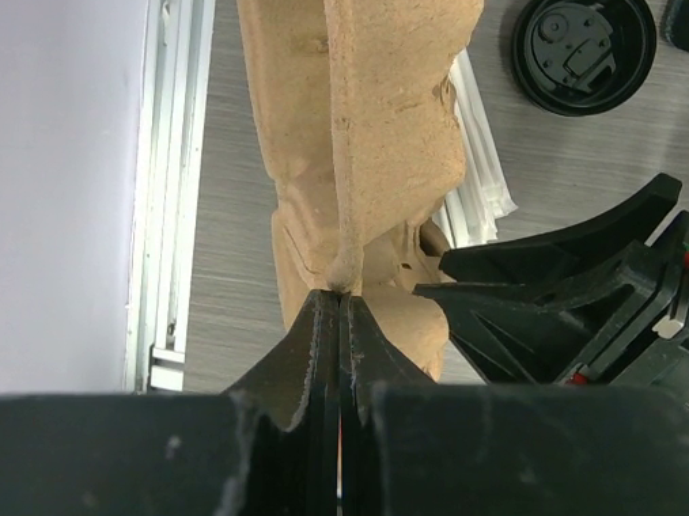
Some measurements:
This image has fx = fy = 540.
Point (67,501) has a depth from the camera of 0.031 m.
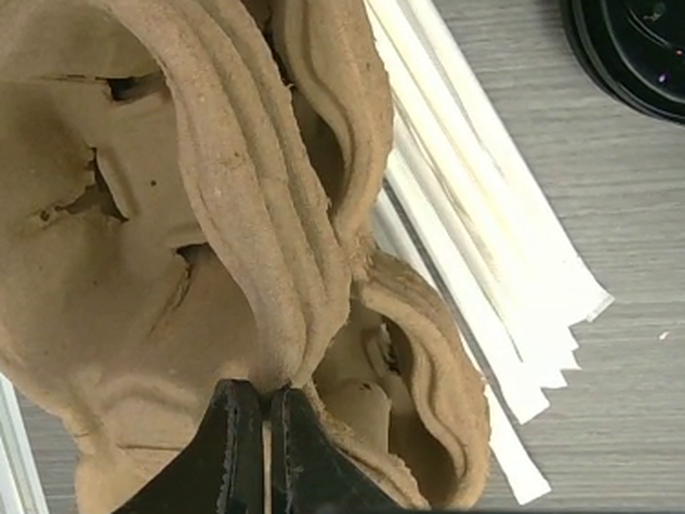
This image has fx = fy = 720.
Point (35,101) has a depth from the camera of 0.167 m.
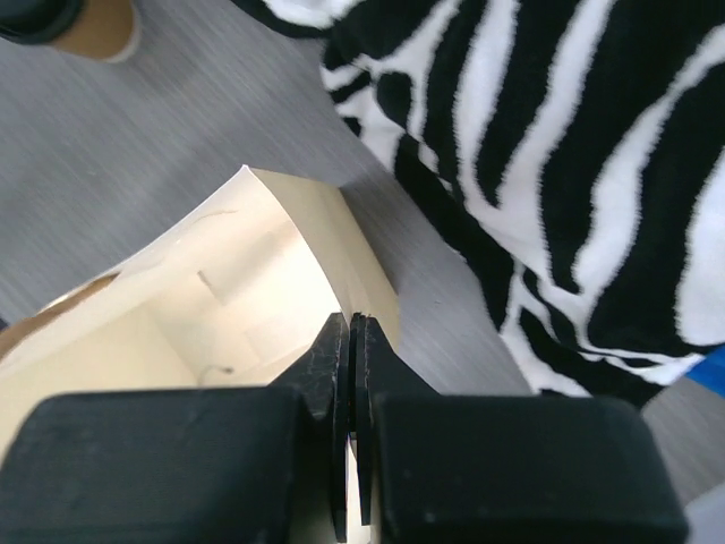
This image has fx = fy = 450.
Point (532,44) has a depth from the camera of 0.208 m.
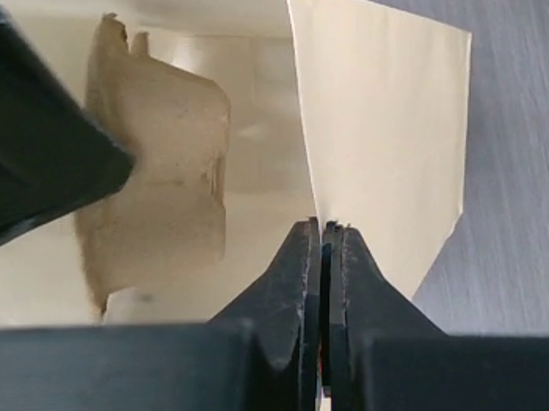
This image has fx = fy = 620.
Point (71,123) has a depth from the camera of 0.169 m.
